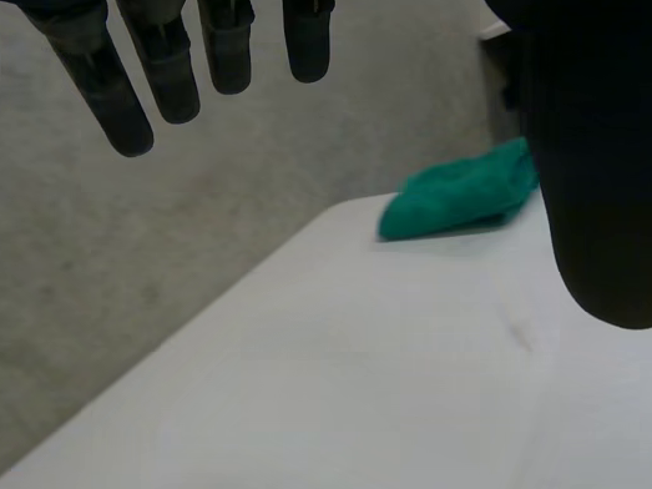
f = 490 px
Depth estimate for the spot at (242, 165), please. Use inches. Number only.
33.6

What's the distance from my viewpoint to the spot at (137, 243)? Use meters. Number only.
0.699

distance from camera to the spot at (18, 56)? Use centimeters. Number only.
60.0

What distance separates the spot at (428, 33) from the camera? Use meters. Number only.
1.386

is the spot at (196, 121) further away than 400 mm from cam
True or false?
true

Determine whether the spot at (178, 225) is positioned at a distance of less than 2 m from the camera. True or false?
true

